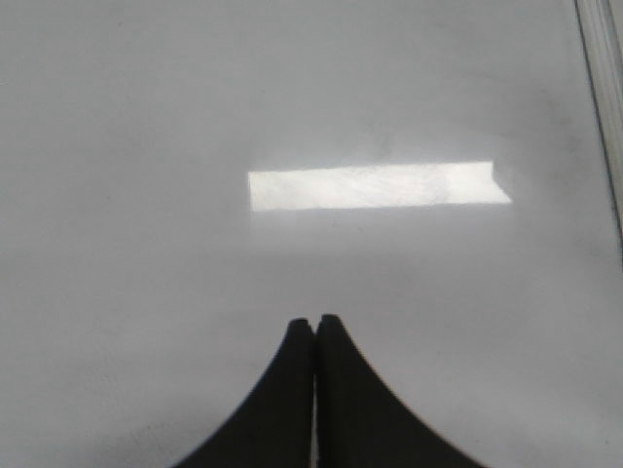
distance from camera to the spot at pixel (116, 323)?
17.3cm

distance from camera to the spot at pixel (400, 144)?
18.6cm

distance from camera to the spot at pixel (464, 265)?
17.0cm

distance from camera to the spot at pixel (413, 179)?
18.1cm

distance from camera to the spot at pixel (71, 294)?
17.7cm

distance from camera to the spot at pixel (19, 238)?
18.6cm

